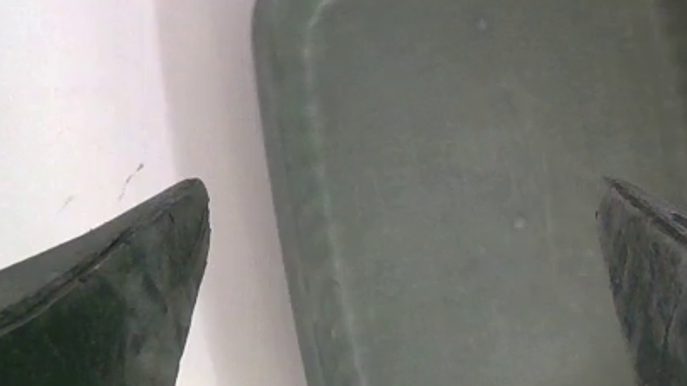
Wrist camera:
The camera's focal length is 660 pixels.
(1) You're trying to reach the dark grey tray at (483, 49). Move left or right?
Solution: Right
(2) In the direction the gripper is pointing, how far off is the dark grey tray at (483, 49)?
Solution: 7.8 inches
